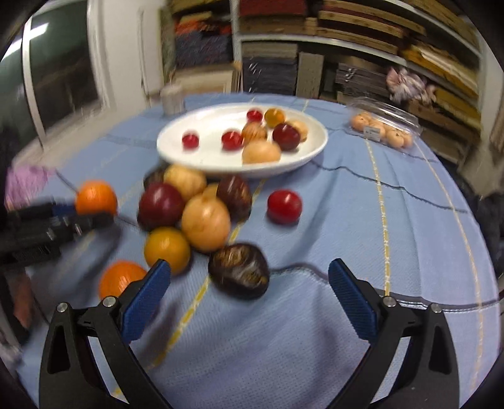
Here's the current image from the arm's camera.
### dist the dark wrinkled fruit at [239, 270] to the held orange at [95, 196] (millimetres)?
Approx. 143 millimeters

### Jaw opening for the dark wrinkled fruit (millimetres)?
Approx. 41 millimeters

